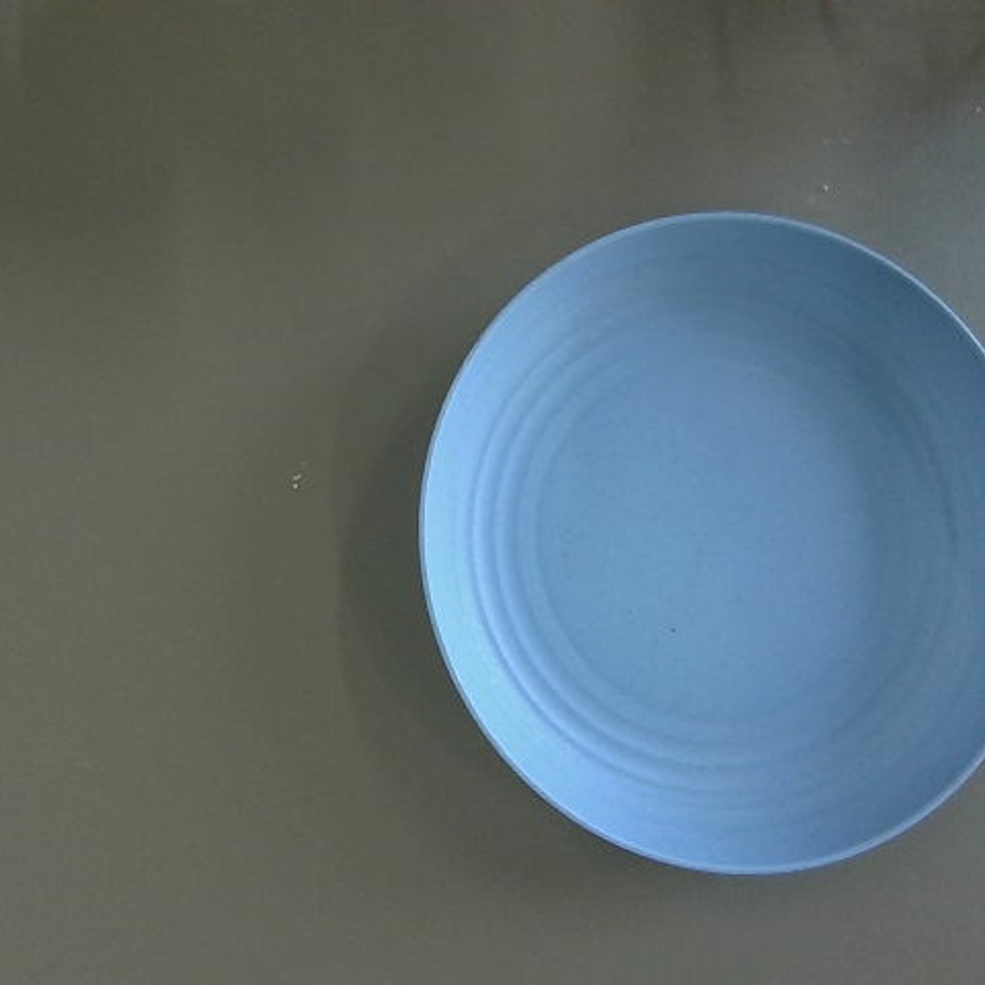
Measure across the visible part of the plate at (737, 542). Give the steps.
Real size ≈ 22.4 cm
Edge pixels: (735, 214), (735, 873)
Size in pixels = 873 - 214 = 659 px
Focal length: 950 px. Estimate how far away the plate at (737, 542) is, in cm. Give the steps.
Distance = focal length × real size / size in pixels = 950 × 22.4 / 659 = 32.3 cm
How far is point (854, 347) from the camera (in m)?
0.35
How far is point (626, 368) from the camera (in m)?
0.35
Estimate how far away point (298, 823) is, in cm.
32.2
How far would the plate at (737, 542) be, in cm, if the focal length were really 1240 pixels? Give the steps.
Distance = focal length × real size / size in pixels = 1240 × 22.4 / 659 = 42.1 cm
